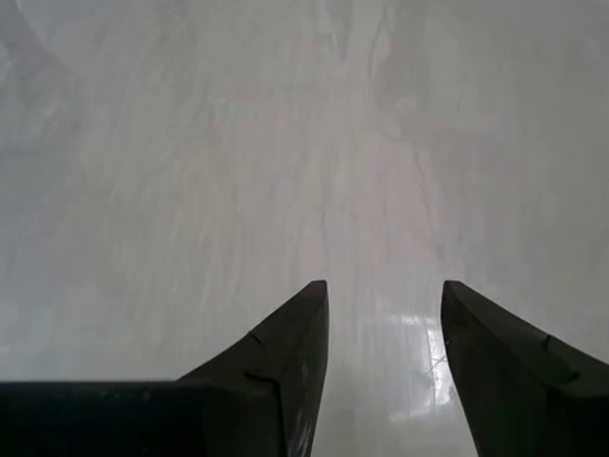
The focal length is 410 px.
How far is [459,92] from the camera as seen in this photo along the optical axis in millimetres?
235

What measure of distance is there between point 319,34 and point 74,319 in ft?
0.67

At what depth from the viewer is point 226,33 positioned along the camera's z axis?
10.12 inches

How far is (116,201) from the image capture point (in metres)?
0.20

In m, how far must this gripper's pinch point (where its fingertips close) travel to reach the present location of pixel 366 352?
0.07

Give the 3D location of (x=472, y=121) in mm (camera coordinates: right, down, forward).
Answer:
(96, -61, 225)

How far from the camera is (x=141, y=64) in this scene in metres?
0.24

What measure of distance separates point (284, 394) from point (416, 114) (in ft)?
0.66

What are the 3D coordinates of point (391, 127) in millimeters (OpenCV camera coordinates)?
(48, -56, 223)

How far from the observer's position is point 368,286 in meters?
0.18

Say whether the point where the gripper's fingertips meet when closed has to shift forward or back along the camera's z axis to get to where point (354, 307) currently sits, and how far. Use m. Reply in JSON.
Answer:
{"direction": "forward", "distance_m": 0.071}

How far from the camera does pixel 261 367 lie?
6.2cm

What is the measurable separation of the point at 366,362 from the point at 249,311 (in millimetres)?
54

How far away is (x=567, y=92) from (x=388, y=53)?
11.3 centimetres

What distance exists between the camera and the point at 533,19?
10.46 inches

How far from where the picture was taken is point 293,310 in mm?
85

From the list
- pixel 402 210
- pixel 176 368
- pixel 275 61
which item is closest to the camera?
pixel 176 368

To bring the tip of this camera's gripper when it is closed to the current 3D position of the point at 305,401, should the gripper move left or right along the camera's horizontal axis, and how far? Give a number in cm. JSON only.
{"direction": "left", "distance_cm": 2.2}

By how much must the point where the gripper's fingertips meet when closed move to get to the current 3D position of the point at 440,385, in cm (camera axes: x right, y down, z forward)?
(3.4, 4.5, 5.5)

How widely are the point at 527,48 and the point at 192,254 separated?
241mm

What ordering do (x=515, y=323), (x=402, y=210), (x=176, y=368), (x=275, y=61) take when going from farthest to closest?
(x=275, y=61) → (x=402, y=210) → (x=176, y=368) → (x=515, y=323)

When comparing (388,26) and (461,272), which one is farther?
(388,26)

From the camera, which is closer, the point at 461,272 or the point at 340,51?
the point at 461,272

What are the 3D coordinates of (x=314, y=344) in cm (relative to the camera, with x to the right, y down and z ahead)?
(0.2, 2.3, 8.0)

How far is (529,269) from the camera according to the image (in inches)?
7.25

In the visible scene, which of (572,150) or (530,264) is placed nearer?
(530,264)

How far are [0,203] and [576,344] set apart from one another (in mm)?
270
